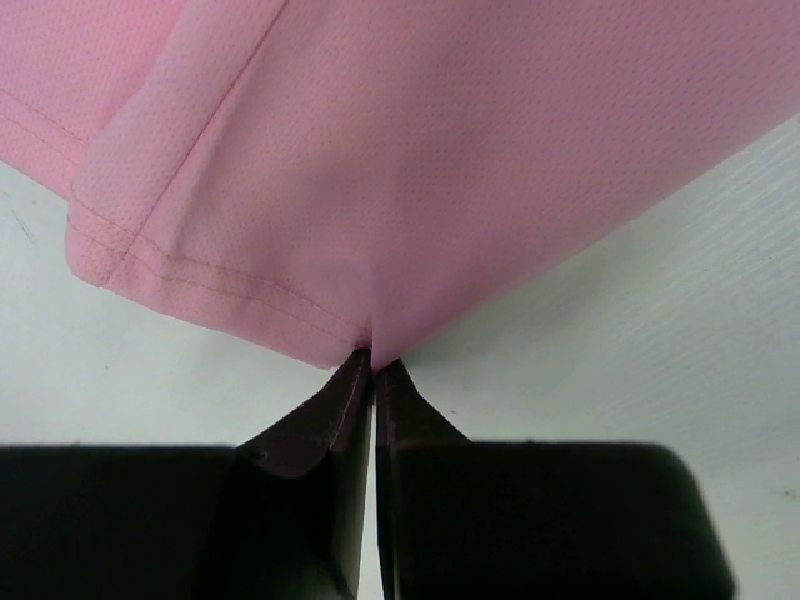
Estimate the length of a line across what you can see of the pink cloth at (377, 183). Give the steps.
True size ≈ 15.1 cm
Endpoints: (44, 183), (684, 183)
Apparent size = 684 - 44 = 640 px
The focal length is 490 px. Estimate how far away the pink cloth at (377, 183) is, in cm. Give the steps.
Depth = focal length · true size / apparent size = 490 · 15.1 / 640 = 11.6 cm
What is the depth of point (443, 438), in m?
0.08
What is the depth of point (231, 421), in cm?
18.9
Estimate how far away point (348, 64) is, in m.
0.10
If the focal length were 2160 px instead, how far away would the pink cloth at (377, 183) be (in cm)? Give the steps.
Depth = focal length · true size / apparent size = 2160 · 15.1 / 640 = 51.0 cm
